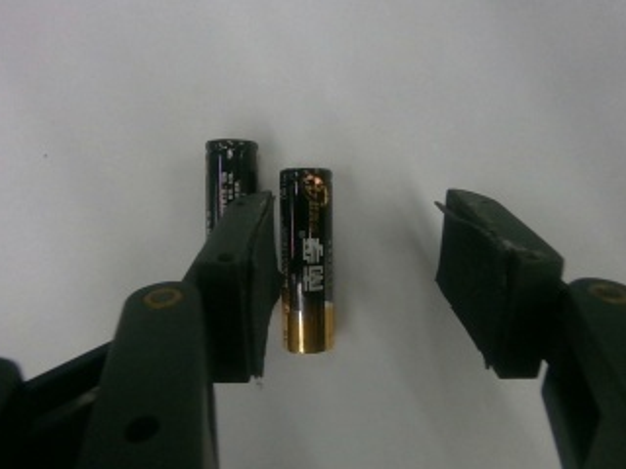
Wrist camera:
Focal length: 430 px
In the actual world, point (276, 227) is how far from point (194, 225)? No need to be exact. around 25 mm
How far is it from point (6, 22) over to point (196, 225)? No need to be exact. around 81 mm
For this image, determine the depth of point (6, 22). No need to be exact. around 126 mm
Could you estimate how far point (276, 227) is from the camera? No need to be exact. around 121 mm
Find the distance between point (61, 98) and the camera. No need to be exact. around 126 mm
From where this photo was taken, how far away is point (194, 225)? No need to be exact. around 126 mm
